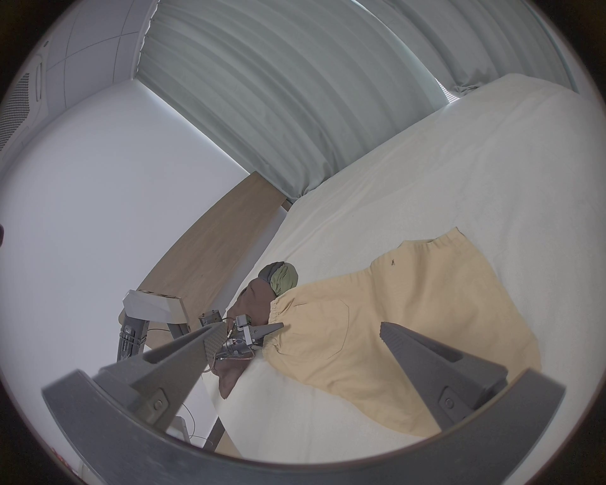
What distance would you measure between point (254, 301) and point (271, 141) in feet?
3.897

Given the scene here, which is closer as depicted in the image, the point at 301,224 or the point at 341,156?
the point at 301,224

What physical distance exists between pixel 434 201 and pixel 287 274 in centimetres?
48.4

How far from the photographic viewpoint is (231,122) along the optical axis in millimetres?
1102

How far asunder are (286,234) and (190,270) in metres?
0.620

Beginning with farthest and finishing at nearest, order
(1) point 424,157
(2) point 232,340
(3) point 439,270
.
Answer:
1. (1) point 424,157
2. (2) point 232,340
3. (3) point 439,270

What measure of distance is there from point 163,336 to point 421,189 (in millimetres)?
1249

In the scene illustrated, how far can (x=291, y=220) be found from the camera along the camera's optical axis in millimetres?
1145

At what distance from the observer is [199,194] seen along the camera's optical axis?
1.083 m

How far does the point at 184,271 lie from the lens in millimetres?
826

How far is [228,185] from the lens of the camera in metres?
1.257

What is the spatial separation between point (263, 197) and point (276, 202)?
129 mm

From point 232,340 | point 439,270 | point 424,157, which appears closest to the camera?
point 439,270

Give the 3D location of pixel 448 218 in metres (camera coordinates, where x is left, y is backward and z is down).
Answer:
(-0.285, -0.251, -0.049)

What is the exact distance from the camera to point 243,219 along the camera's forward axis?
1184mm

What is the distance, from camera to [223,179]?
1.247 m

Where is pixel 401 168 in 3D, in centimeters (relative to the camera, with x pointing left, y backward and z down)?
(-36.1, -50.8, -27.0)

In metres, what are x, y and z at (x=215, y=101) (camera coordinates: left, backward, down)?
(0.715, -0.983, -1.163)

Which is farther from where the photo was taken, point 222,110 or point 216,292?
point 222,110

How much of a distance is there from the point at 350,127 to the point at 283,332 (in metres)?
1.182

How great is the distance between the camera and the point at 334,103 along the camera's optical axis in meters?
0.835

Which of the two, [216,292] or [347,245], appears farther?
[216,292]

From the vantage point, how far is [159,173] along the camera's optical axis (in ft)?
3.004
